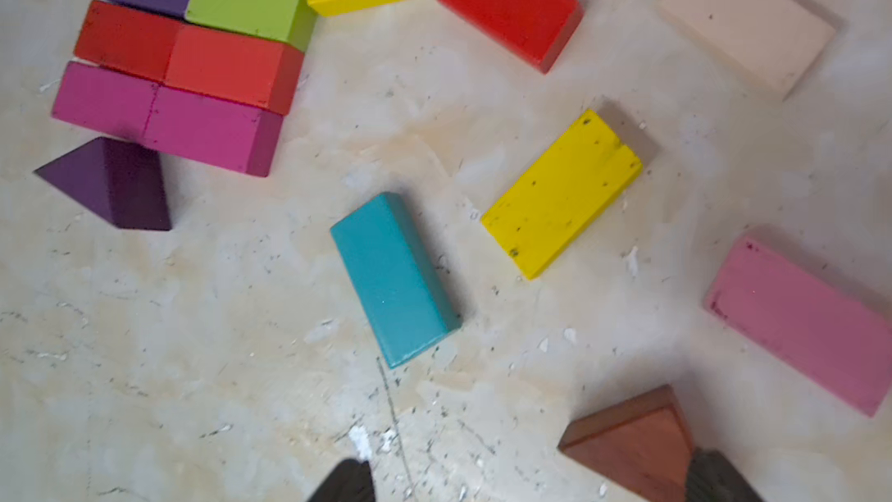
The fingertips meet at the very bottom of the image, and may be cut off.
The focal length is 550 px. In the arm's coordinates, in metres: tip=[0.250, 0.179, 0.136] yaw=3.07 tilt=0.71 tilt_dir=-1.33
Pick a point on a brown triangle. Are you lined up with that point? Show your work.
Brown triangle: at (636, 444)
Where the gripper would land if lowered straight down: (612, 381)
Error right in the image ~ 0.010 m
Error up in the image ~ -0.014 m
Image right, in the arm's axes = (cos(yaw), sin(yaw)) = (cos(3.07), sin(3.07)) = (-0.997, 0.072)
Image up, in the arm's axes = (-sin(yaw), cos(yaw)) = (-0.072, -0.997)
Move = error right * image right + error up * image up = 0.010 * (-0.997, 0.072) + (-0.014) * (-0.072, -0.997) = (-0.009, 0.015) m
Target = tip + move = (0.250, 0.179) + (-0.009, 0.015) = (0.241, 0.194) m
Length of the move = sqrt((-0.009)**2 + 0.015**2) = 0.017 m
Lined up (within 0.02 m)? 0.017 < 0.02, so yes
